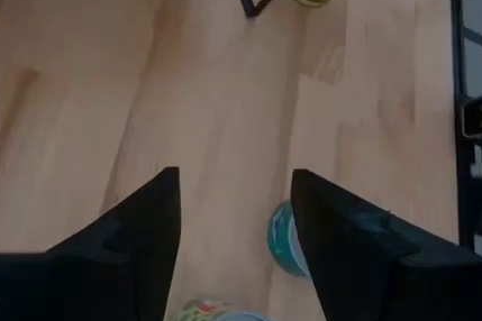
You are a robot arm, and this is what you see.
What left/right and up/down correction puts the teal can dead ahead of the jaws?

You'd go 4.5 cm to the right and 11.4 cm down.

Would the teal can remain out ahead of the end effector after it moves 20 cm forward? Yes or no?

No

